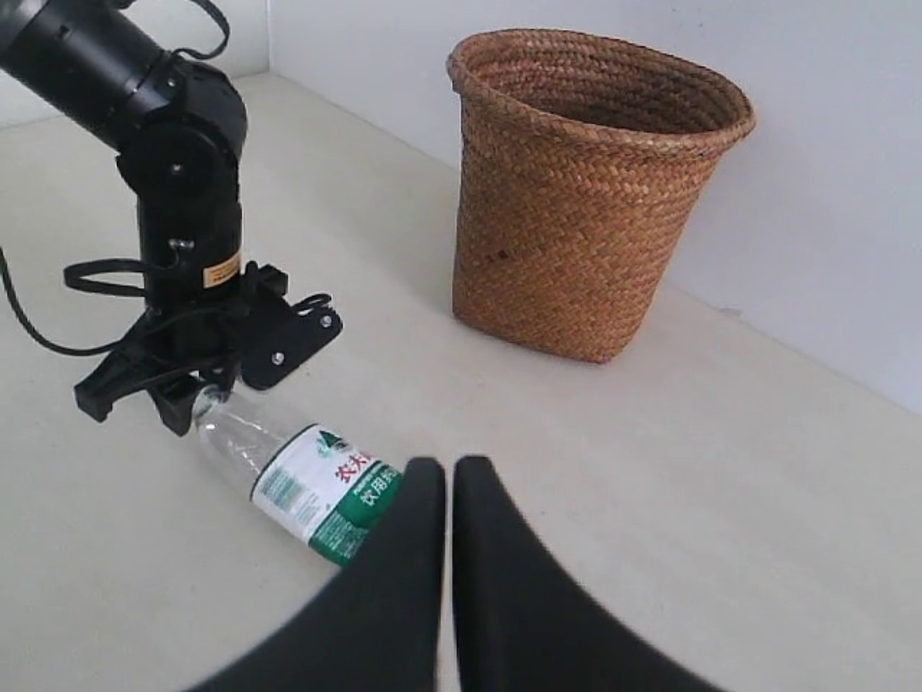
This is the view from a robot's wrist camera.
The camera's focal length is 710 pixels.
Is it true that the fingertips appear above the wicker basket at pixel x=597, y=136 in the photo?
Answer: no
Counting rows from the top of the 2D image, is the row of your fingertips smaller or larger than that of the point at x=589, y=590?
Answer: smaller
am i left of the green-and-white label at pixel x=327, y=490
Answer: no
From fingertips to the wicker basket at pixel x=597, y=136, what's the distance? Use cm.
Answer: 42.7 cm
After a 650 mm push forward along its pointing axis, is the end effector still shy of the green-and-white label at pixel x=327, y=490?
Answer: no
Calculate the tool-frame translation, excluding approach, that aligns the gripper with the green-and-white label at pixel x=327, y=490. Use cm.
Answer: left 7.9 cm, down 18.7 cm
